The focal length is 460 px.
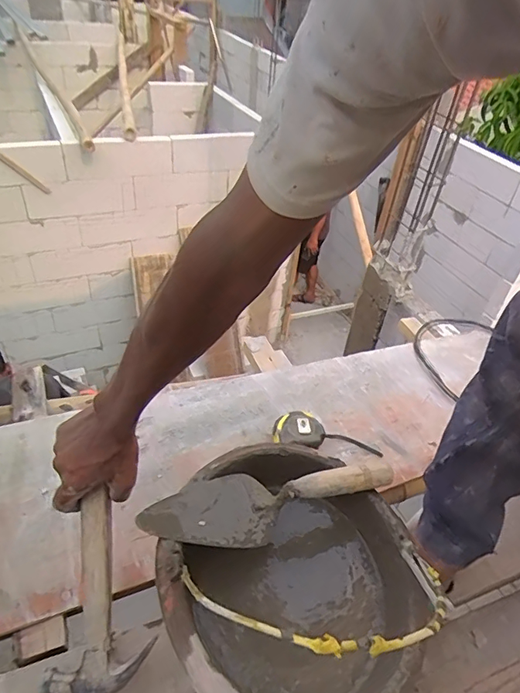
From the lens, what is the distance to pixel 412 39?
0.212 m

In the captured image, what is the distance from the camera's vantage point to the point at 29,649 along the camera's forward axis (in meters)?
0.566

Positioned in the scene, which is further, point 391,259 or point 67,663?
point 391,259

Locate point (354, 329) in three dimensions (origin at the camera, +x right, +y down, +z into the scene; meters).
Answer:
(0.352, -0.062, 1.714)

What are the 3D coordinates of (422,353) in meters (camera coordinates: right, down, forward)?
(0.390, 0.016, 1.104)

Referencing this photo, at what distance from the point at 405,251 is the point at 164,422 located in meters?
1.021

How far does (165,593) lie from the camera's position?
0.438 meters

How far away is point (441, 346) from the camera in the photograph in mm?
1141

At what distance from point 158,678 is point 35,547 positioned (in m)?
0.236

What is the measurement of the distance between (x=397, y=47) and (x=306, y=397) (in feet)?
2.486

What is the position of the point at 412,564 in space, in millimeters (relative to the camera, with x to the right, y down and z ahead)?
(154, 221, 466)

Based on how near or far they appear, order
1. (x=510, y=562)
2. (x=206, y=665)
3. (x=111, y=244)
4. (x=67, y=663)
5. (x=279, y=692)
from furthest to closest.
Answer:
(x=111, y=244) → (x=510, y=562) → (x=67, y=663) → (x=279, y=692) → (x=206, y=665)

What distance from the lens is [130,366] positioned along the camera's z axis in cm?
45.6

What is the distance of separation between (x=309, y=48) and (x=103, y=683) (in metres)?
0.613

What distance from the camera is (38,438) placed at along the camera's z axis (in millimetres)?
737

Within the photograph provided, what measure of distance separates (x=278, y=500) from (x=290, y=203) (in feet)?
1.138

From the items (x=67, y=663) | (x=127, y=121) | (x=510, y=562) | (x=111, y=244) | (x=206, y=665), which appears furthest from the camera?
(x=111, y=244)

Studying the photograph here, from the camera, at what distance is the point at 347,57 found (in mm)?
238

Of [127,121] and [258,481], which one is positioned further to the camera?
[127,121]

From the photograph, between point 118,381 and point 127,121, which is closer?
point 118,381

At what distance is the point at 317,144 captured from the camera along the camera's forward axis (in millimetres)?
279

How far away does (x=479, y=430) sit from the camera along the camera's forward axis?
1.773 ft

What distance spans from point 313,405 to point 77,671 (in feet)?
1.858
